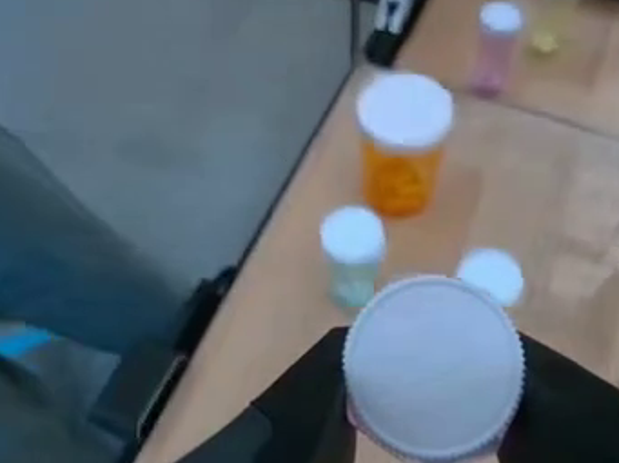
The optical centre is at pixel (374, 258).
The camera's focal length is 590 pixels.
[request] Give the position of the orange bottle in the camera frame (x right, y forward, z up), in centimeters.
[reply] (1.4, 26.7, 5.0)
